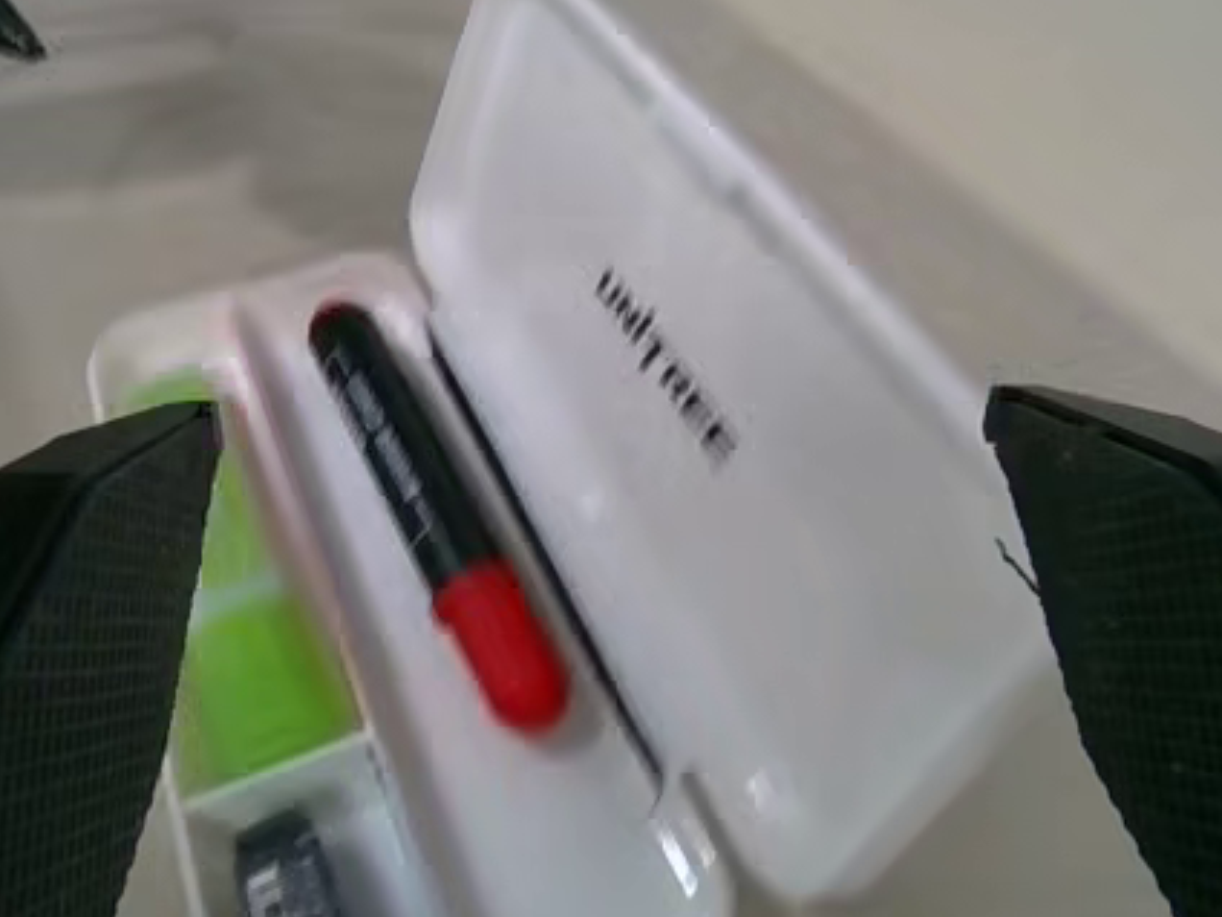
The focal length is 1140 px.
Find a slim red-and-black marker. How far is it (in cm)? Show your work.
Location: (482, 604)
Endpoints: (405, 536), (473, 499)
Apparent span = √((473 − 405)² + (536 − 499)²) = 77 px
Actual span ≈ 1.6 cm
Depth = focal length × actual span ÷ apparent span = 1140 × 1.6 ÷ 77 = 23.7 cm
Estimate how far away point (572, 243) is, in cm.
25.0
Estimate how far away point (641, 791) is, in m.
0.20
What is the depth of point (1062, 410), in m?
0.09
